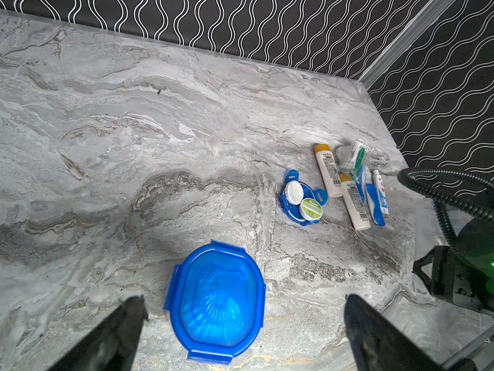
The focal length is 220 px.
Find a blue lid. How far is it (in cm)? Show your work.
Location: (215, 302)
Endpoints: (173, 327), (262, 279)
Span in pixels = sqrt((262 - 173)**2 + (327 - 279)**2) = 101 px
Real span ~ 8.3 cm
Depth = focal length * real span / span in pixels = 220 * 8.3 / 101 = 18.1 cm
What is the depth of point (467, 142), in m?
0.580
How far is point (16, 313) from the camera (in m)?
0.242
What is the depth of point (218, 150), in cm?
43.7
